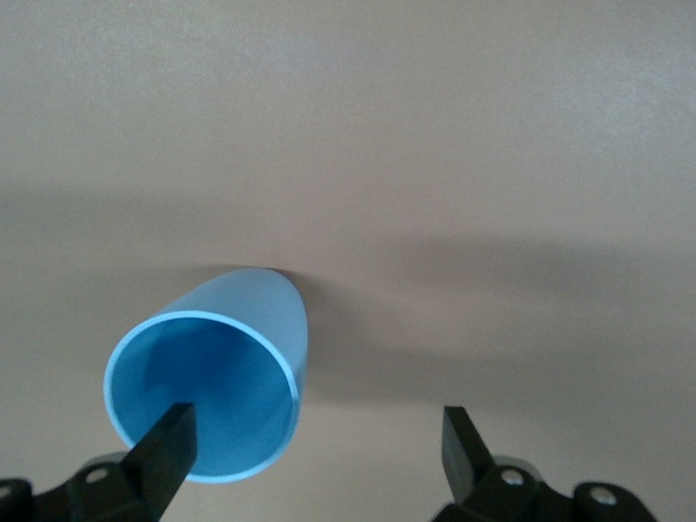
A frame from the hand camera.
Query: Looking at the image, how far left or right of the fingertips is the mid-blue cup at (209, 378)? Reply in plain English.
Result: The off-center distance of the mid-blue cup at (209, 378) from the gripper centerline is 6.5 centimetres left.
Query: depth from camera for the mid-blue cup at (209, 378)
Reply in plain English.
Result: In camera coordinates, the mid-blue cup at (209, 378) has a depth of 22.8 centimetres.
